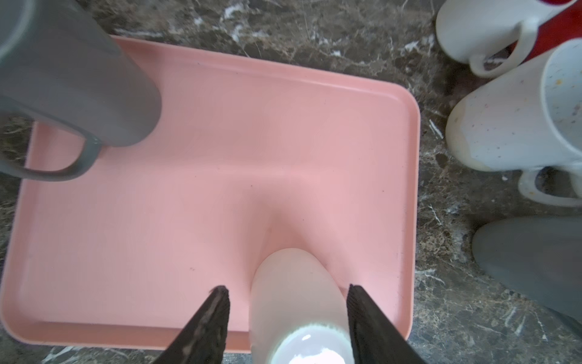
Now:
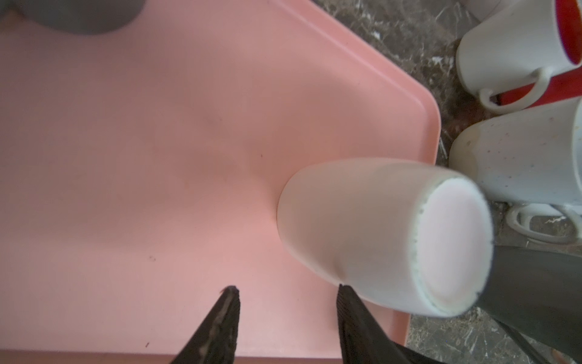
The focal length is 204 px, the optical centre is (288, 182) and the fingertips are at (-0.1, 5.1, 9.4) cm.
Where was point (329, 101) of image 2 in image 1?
[301, 127]
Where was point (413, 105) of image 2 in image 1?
[389, 101]
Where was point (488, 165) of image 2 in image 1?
[475, 139]
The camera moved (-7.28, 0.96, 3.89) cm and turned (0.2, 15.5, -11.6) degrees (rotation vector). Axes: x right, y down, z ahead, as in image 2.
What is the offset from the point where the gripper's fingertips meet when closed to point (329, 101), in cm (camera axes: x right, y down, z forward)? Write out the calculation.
Same point in image 1: (301, 127)
Lens distortion: small
Without the rotation = (301, 127) rotated by (-0.2, -15.5, 11.6) degrees = (257, 125)
Parallax in x = 257 − 329 = -72 px
Pixels from centre = 257 − 288 = -31 px
Depth = (focal length × move right − pixels from centre × move ahead) / parallax = (204 × (-7.28) − (-31) × 3.89) / (-72) = (-1485.12 − (-120.59)) / (-72) = -1364.53 / (-72) = 19.0 cm
Right of the camera ≈ 3.8 cm
Down from the camera ≈ -7.0 cm
Offset = (right, down, depth) − fingertips = (3.8, -7.0, 19.0) − (-0.1, 5.1, 9.4) = (3.9, -12.1, 9.6) cm
If I closed now, would that point be between the fingertips? no
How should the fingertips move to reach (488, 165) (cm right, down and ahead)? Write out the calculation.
Same point in image 1: (475, 139)
Lens distortion: small
Without the rotation = (475, 139) rotated by (-0.2, -15.5, 11.6) degrees = (396, 174)
Parallax in x = 396 − 488 = -92 px
Pixels from centre = 396 − 288 = 108 px
Depth = (focal length × move right − pixels from centre × move ahead) / parallax = (204 × (-7.28) − 108 × 3.89) / (-92) = (-1485.12 − 420.12) / (-92) = -1905.24 / (-92) = 20.7 cm
Right of the camera = (x − centre x) × depth / focal length = (488 − 288) × 20.7 / 204 = 20.3 cm
Down from the camera = (y − centre y) × depth / focal length = (165 − 182) × 20.7 / 204 = -1.7 cm
Offset = (right, down, depth) − fingertips = (20.3, -1.7, 20.7) − (-0.1, 5.1, 9.4) = (20.4, -6.8, 11.3) cm
If I closed now, would that point be between the fingertips? no
